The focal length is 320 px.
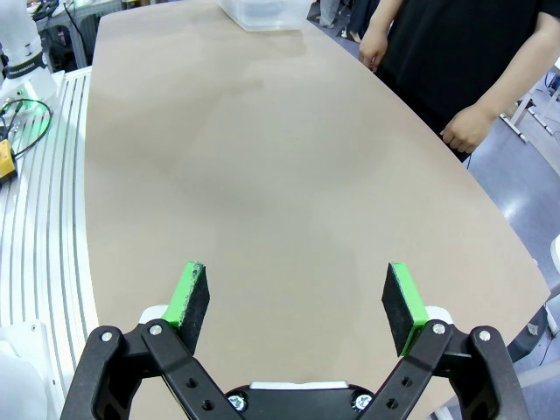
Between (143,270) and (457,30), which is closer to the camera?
(143,270)

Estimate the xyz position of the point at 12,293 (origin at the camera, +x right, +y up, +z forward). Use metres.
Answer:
(-0.471, -0.132, 0.399)

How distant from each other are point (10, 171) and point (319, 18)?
347.9 centimetres

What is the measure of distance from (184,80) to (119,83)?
13.3 centimetres

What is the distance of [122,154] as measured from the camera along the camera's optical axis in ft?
1.357

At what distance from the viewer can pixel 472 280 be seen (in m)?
0.364

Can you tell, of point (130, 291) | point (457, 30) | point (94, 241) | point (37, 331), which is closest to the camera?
point (130, 291)

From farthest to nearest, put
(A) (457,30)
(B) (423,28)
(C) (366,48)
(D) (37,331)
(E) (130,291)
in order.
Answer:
(C) (366,48) > (B) (423,28) > (A) (457,30) > (D) (37,331) > (E) (130,291)

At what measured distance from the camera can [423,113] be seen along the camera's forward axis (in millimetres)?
715

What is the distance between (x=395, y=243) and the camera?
0.383 metres

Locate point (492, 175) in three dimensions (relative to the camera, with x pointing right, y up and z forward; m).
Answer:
(1.539, 0.313, 1.936)

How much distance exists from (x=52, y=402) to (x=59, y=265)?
0.235 metres

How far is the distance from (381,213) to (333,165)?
9.8 cm

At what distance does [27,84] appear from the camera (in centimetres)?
60.1

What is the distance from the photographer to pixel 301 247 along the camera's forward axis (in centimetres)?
36.3

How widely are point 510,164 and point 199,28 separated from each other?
97.67 inches

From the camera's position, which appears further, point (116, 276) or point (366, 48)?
point (366, 48)

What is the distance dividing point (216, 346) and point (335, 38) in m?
3.302

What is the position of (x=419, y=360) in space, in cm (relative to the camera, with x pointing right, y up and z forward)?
(3.8, -3.9, 7.5)

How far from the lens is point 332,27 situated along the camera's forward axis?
9.896 feet

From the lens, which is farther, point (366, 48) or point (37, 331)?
point (366, 48)

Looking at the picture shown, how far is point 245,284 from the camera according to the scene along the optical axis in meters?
0.328

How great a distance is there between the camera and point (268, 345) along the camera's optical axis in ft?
0.964
